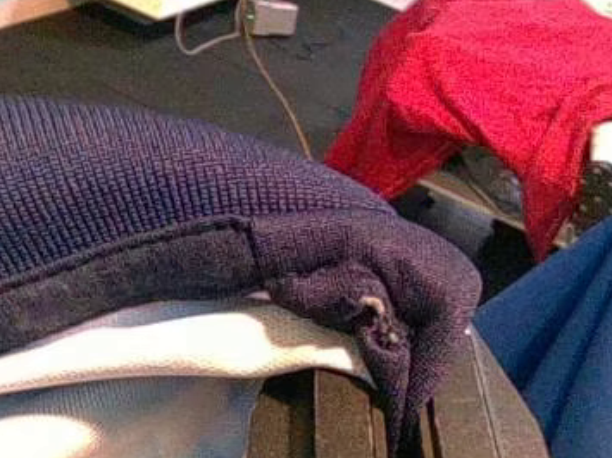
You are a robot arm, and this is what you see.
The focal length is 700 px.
- the point at (452, 62) depth (from camera) (mm): 1141
- sensor-to-point at (578, 129) distance (mm): 1054
- point-to-point distance the point at (85, 417)–the point at (416, 147) (mm): 1092
- the point at (416, 147) vs the point at (124, 198) farther: point at (416, 147)
- the point at (121, 328) depth (from camera) (mm): 80
- depth at the point at (85, 417) (mm): 89
- the point at (85, 319) z distance from camera (mm): 80
